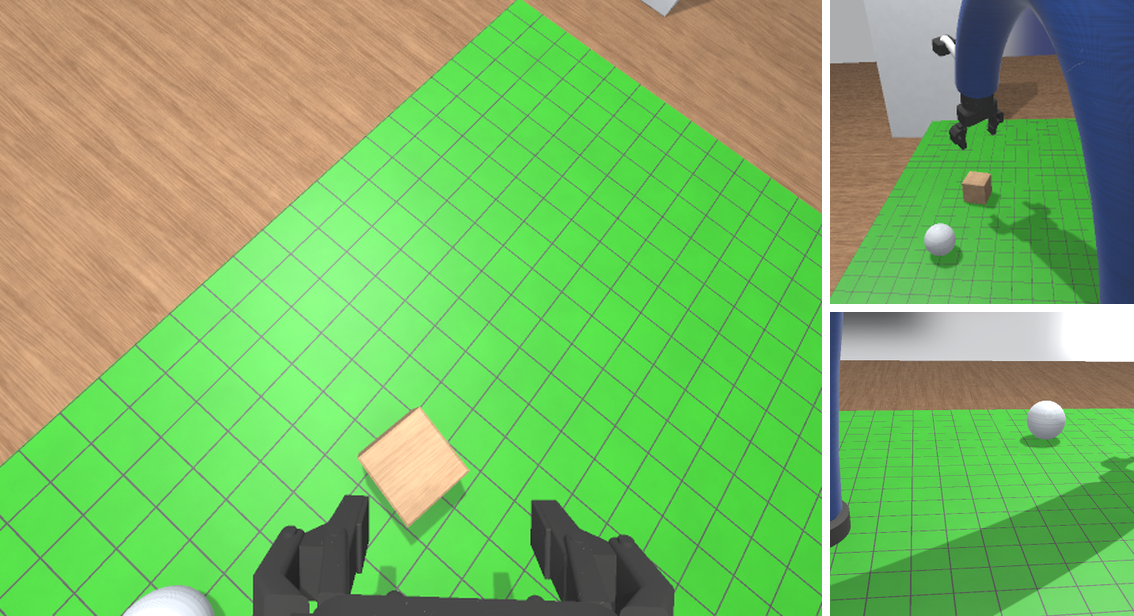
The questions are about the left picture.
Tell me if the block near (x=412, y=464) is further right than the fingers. no
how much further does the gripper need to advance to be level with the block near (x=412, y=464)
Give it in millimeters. 96 mm
